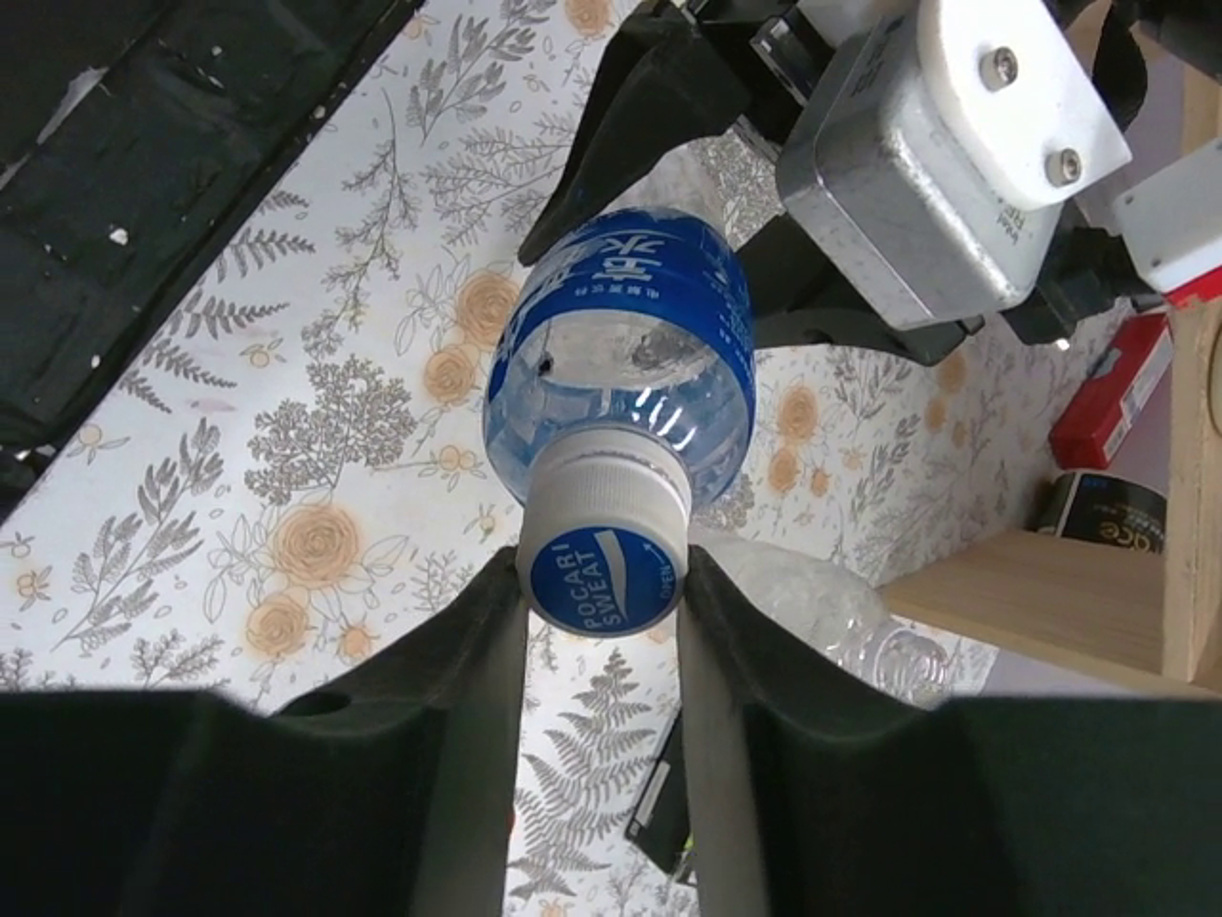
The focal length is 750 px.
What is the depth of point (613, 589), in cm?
13.0
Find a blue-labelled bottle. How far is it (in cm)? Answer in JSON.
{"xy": [621, 383], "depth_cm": 15.1}
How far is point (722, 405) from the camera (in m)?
0.159
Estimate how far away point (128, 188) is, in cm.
30.6
